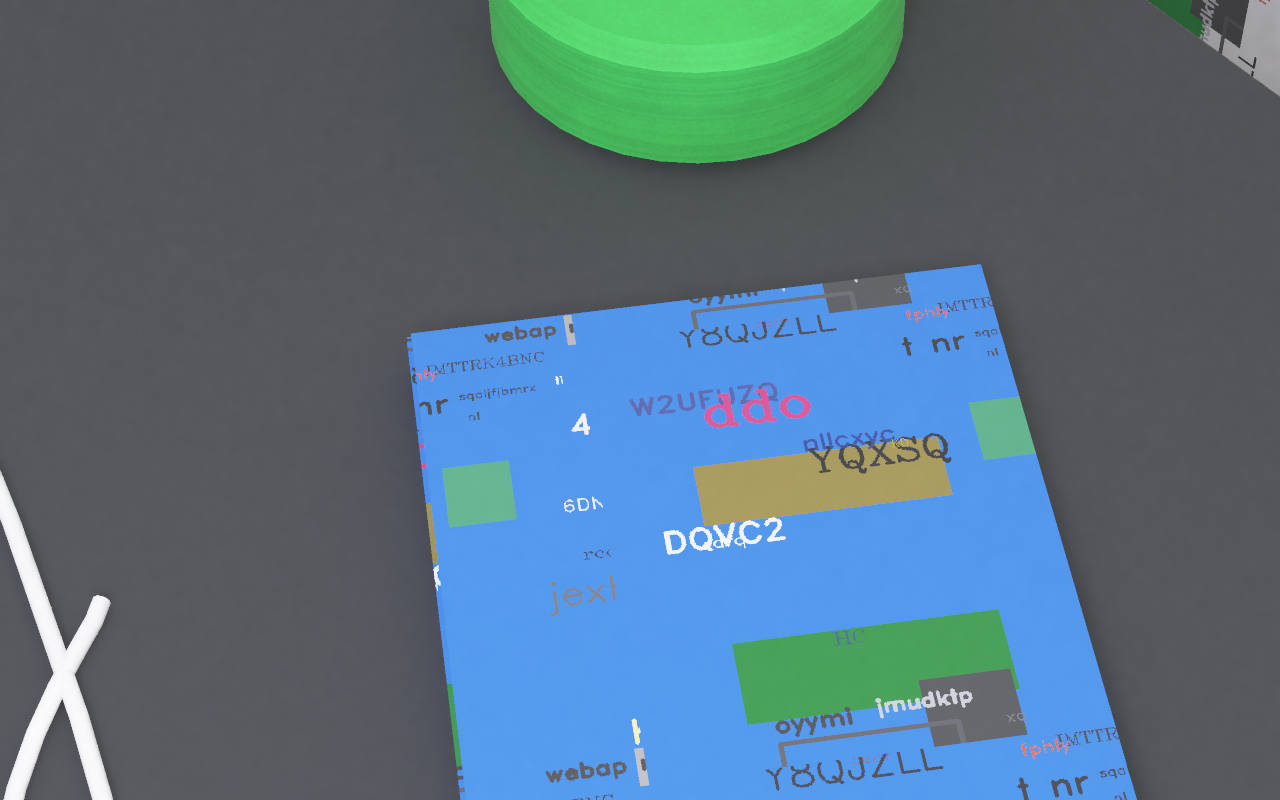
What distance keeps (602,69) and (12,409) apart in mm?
141

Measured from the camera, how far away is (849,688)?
1.702ft

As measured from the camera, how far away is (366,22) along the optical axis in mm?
648

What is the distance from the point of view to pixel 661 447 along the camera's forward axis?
1.821ft

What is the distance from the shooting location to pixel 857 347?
0.570 meters

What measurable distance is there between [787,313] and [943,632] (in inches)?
3.26

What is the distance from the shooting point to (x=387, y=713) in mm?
530

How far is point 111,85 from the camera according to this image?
0.637 m

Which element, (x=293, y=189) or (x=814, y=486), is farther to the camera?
(x=293, y=189)

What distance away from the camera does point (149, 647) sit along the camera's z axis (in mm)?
541

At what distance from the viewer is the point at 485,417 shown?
1.840ft

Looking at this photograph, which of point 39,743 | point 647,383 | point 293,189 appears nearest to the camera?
point 39,743

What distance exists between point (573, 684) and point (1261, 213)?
19.1 centimetres

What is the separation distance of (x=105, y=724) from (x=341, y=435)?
0.258ft

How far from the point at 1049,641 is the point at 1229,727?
37 millimetres

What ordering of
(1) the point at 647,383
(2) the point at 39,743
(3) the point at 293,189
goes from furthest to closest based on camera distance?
(3) the point at 293,189 > (1) the point at 647,383 > (2) the point at 39,743

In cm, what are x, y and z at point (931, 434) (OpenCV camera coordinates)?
(5.7, 0.7, 55.5)

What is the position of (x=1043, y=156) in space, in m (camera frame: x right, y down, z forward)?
(0.087, -0.053, 0.617)

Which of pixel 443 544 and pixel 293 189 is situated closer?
pixel 443 544

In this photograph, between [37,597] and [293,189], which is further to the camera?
[293,189]

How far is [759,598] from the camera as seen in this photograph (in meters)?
0.532

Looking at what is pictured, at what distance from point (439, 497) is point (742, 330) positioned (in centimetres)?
7.2

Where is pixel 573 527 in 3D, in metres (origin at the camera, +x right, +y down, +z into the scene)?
(-0.013, 0.024, 0.543)
